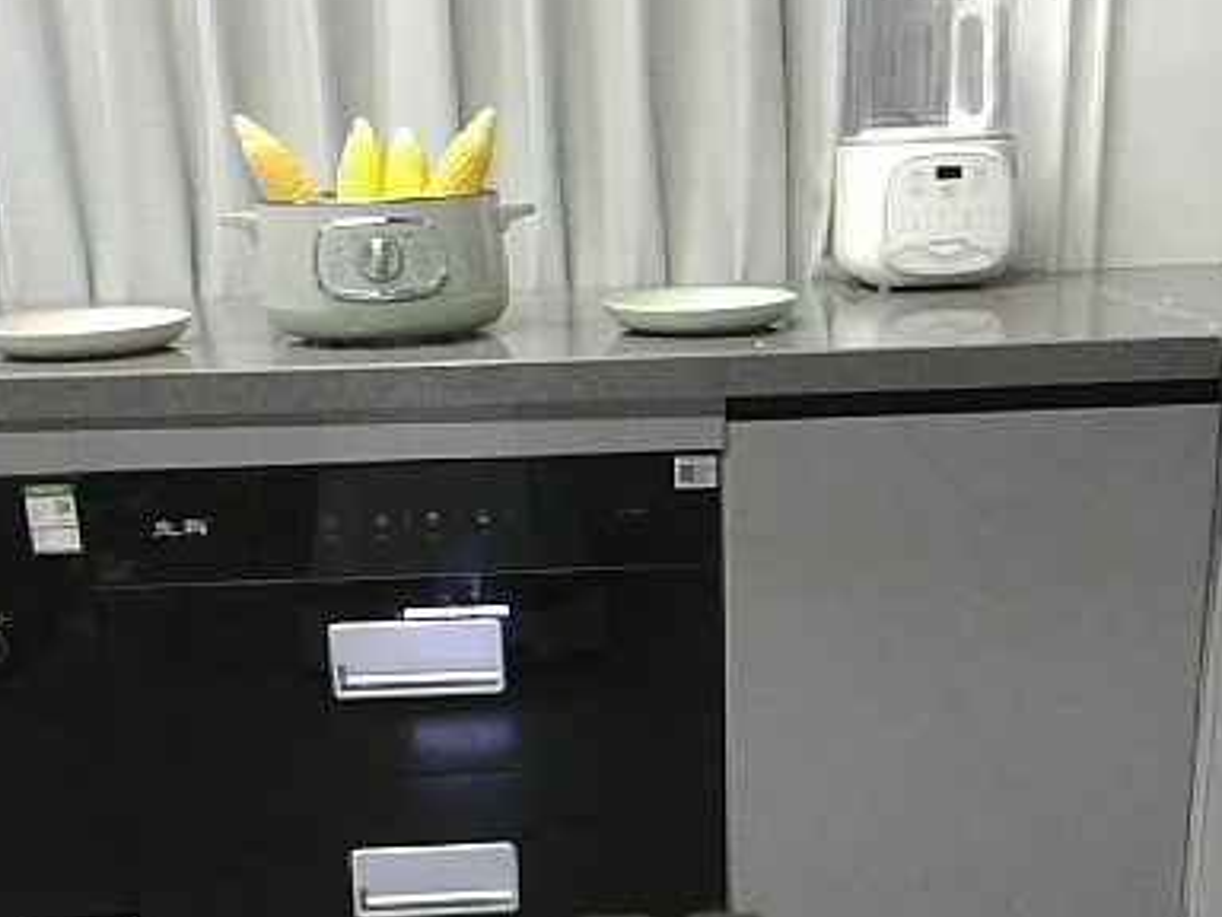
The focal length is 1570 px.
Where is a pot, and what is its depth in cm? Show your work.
Position in the image: (351, 272)
Opposite edges: (376, 200), (382, 340)
Span in pixels = sqrt((382 - 376)^2 + (340 - 200)^2) = 140 px
Physical span ≈ 12.6 cm
Distance from the camera = focal length * physical span / span in pixels = 1570 * 12.6 / 140 = 141.3 cm
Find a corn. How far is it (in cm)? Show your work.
Position in the image: (281, 176)
Opposite edges: (242, 116), (296, 198)
Span in pixels = sqrt((296 - 242)^2 + (198 - 116)^2) = 98 px
Physical span ≈ 9.3 cm
Distance from the camera = focal length * physical span / span in pixels = 1570 * 9.3 / 98 = 149.0 cm
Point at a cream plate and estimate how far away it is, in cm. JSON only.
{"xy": [90, 329], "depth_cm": 147.3}
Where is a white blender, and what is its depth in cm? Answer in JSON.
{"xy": [924, 122], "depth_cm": 183.2}
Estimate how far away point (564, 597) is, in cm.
148.4
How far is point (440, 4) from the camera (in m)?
1.88
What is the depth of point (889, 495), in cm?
146.2
